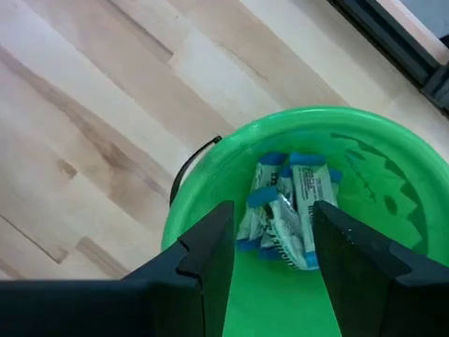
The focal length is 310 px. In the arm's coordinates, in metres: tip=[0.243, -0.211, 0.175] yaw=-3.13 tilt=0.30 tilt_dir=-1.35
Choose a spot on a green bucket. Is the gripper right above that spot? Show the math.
Green bucket: at (414, 202)
Spot straight below the gripper: (276, 176)
Gap right in the picture: about 0.085 m
Gap up in the picture: about -0.007 m
Picture right, in the arm's axes = (cos(yaw), sin(yaw)) = (cos(-3.13), sin(-3.13)) = (-1.000, -0.012)
Picture up, in the arm's axes = (-sin(yaw), cos(yaw)) = (0.012, -1.000)
Move = gap right * picture right + gap up * picture up = 0.085 * (-1.000, -0.012) + (-0.007) * (0.012, -1.000) = (-0.085, 0.006) m
Target = tip + move = (0.243, -0.211) + (-0.085, 0.006) = (0.158, -0.205) m
Length of the move = sqrt((-0.085)^2 + 0.006^2) = 0.085 m
Lined up (within 0.02 m)? 0.085 >= 0.02, so no
